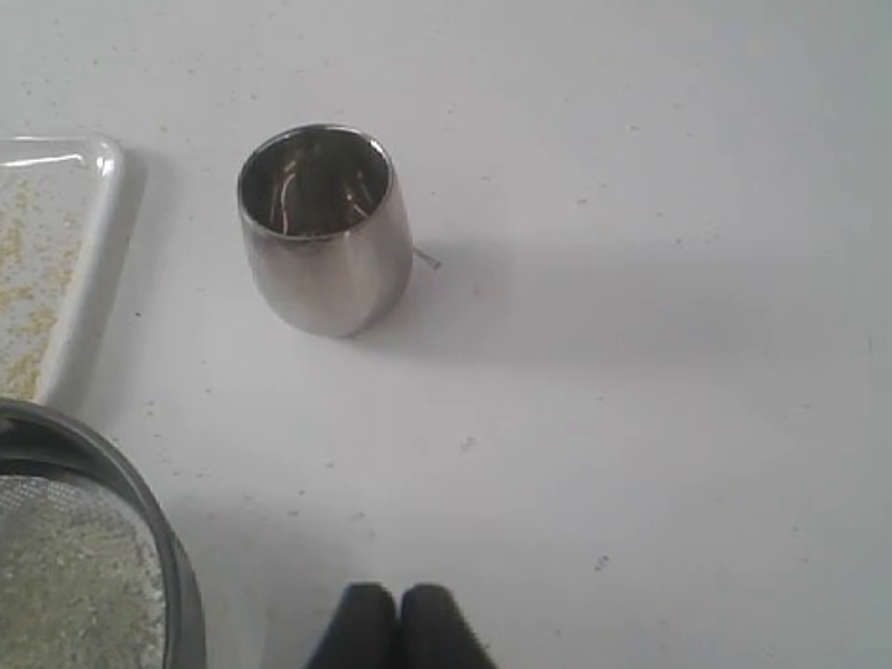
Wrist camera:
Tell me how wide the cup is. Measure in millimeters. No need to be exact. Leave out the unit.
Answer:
70
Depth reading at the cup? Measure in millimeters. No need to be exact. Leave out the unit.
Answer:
441
